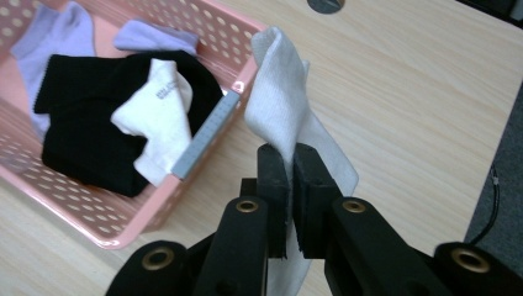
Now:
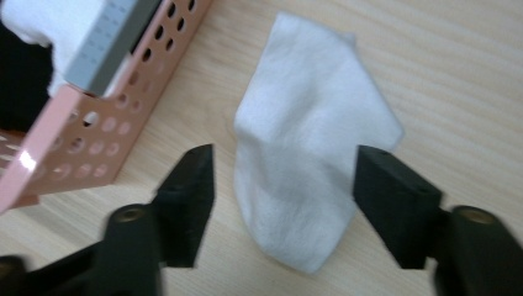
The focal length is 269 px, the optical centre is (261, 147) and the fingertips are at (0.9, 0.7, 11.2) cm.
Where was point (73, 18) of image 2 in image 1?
[163, 125]
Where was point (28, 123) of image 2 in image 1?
[118, 186]
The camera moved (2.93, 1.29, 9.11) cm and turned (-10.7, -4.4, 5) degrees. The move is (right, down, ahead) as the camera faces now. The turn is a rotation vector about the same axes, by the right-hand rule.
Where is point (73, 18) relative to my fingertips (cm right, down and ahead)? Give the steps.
In image 1: (163, 125)
Lens distortion: small
Without the rotation = (163, 125) rotated by (10.7, 4.4, -5) degrees = (180, 82)
Parallax in x = 180 - 73 = 107 px
Pixels from centre = 180 - 261 = -81 px
Depth = (focal length * move right - pixels from centre * move ahead) / parallax = (269 * 2.93 - (-81) * 9.11) / 107 = (788.17 - (-737.91)) / 107 = 1526.08 / 107 = 14.3 cm
Right of the camera: about -10.1 cm
Down from the camera: about -7.0 cm
Offset = (right, down, depth) - fingertips = (-10.1, -7.0, 14.3) - (0.9, 0.7, 11.2) = (-11.0, -7.7, 3.1) cm
Between the fingers? no
